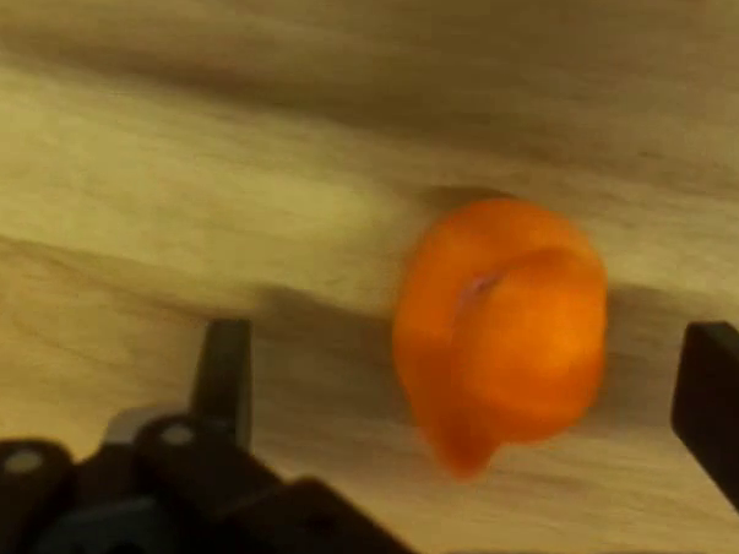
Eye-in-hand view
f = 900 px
For my lab report, what is the width of the orange rubber duck @ (x=498, y=322), in cm? Tell me briefly.
roughly 4.0cm
Need depth of the orange rubber duck @ (x=498, y=322) from the camera. Give it in cm. Answer in a sentence.
It's roughly 14.9cm from the lens.
